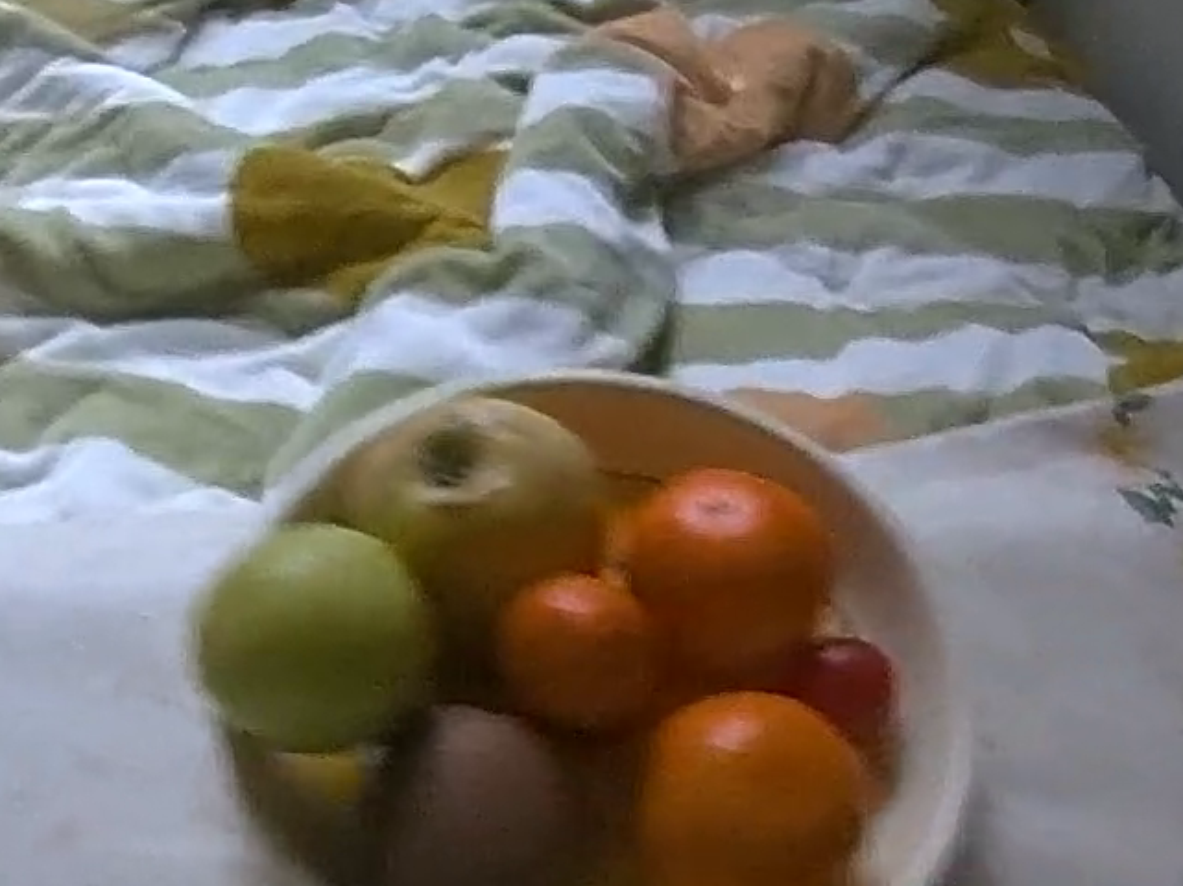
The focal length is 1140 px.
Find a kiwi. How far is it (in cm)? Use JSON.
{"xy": [478, 831], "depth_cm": 24.8}
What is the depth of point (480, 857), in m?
0.247
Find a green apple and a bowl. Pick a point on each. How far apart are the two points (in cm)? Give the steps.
Green apple: at (316, 637), depth ≈ 24.5 cm
Bowl: at (921, 637), depth ≈ 30.7 cm
Offset in the image plane ≈ 15.8 cm
Depth offset = 30.7 - 24.5 = 6.2 cm
Total distance = √(offset in the image plane² + depth offset²) = √(15.8² + 6.2²) = 17.0 cm
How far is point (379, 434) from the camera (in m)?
0.330
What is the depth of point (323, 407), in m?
0.577
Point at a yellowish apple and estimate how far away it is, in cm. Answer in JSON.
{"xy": [469, 480], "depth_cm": 28.2}
